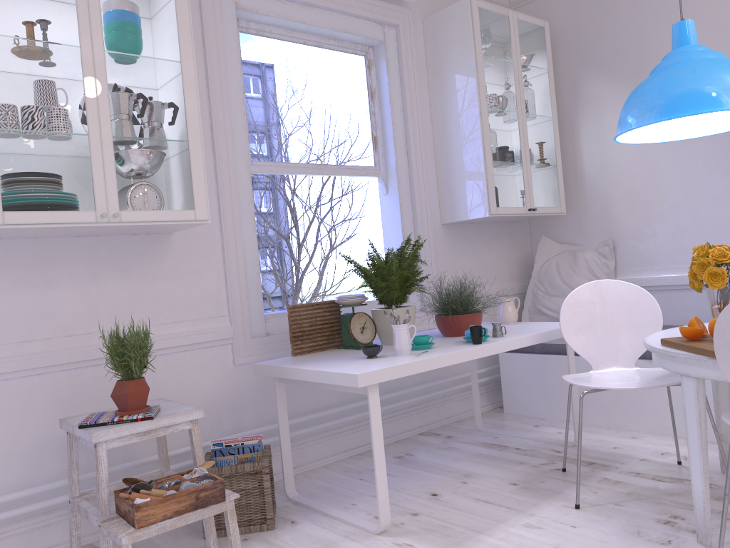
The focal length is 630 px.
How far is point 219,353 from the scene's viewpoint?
9.88 feet

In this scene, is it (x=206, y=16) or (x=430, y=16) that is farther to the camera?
(x=430, y=16)

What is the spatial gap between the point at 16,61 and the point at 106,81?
11.7 inches

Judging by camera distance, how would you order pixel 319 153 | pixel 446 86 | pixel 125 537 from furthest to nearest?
1. pixel 446 86
2. pixel 319 153
3. pixel 125 537

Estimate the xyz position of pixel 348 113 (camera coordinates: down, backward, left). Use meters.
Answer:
(-0.96, -3.80, 0.10)

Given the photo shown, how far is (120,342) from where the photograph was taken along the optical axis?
2301 mm

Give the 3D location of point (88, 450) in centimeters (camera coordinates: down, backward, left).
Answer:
(73, -261, 114)

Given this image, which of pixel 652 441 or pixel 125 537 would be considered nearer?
pixel 125 537

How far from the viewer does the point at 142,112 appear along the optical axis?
2.43 metres

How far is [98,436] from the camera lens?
2083 millimetres

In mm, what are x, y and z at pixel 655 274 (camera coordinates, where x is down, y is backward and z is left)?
(2, -3964, -1822)

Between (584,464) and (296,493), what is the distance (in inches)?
52.0

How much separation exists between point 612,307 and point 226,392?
1.83 m

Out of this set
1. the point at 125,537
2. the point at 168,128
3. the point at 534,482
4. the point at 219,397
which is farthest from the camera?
the point at 219,397

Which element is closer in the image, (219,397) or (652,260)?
(219,397)

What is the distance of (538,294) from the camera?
4.32m

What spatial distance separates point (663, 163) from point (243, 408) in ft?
9.45

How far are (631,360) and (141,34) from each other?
2.45 m

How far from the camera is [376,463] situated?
233cm

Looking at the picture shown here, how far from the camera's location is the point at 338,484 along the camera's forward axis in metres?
2.95

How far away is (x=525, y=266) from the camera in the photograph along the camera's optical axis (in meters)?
4.60

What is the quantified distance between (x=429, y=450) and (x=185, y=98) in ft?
6.96

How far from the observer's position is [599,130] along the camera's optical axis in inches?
165
